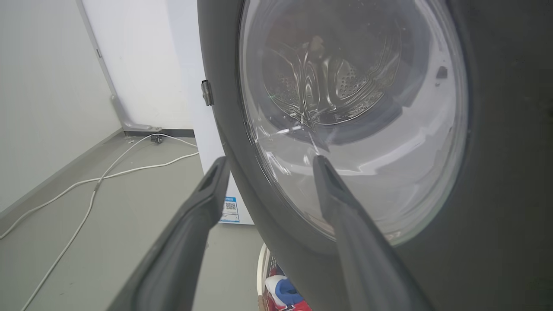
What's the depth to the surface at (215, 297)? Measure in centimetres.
51.1 centimetres.
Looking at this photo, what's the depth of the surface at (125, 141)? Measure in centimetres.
118.8 centimetres.
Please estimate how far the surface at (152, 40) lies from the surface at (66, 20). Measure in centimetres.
33.3 centimetres.
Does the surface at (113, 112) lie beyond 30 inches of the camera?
Yes.
